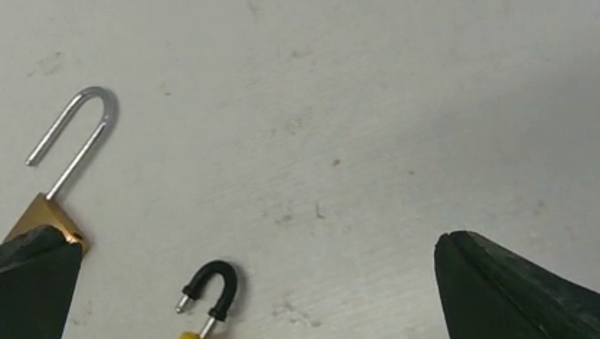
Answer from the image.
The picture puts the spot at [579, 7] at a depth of 31.6 cm.
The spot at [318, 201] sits 34.8 cm from the camera.
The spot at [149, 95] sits 41.7 cm from the camera.
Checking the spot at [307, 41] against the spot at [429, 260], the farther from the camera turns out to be the spot at [307, 41].
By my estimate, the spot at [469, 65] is 33.1 cm from the camera.
